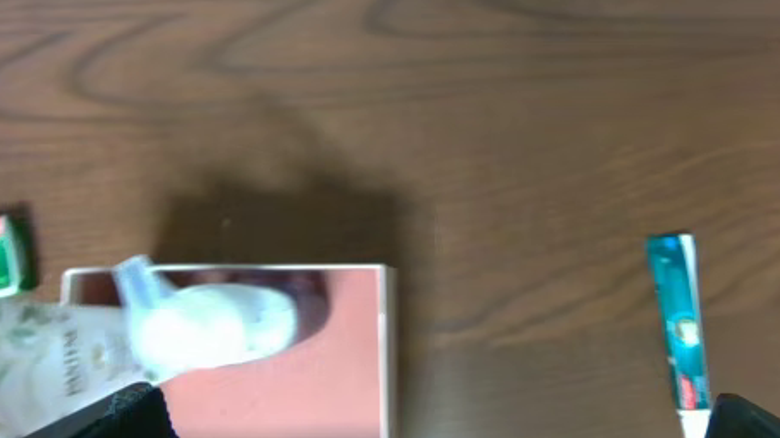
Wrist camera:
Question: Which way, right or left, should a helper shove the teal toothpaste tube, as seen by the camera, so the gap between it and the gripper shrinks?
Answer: Left.

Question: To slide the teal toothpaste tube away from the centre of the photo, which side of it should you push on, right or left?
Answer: Left.

